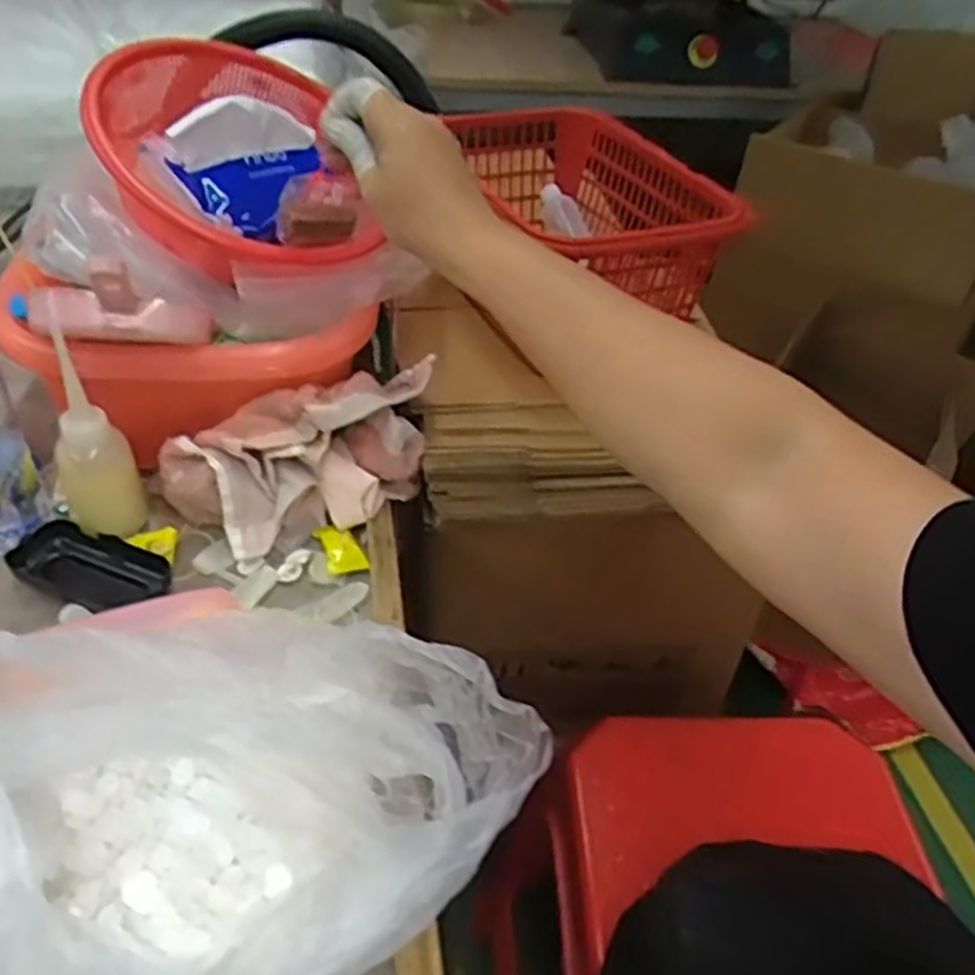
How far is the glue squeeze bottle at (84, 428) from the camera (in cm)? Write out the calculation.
Edge pixels: (51, 312), (123, 539)
Actual span ≈ 16.6 cm
Apparent span = √((123 - 51)² + (539 - 312)²) = 238 px
Focal length ≈ 830 px
Distance from the camera = focal length · actual span / apparent span = 830 · 16.6 / 238 = 57.9 cm
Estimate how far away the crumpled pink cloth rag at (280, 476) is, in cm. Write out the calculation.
Edge pixels: (156, 480), (432, 369)
Actual span ≈ 22.0 cm
Apparent span = √((432 - 156)² + (480 - 369)²) = 297 px
Distance from the camera = focal length · actual span / apparent span = 830 · 22.0 / 297 = 61.5 cm
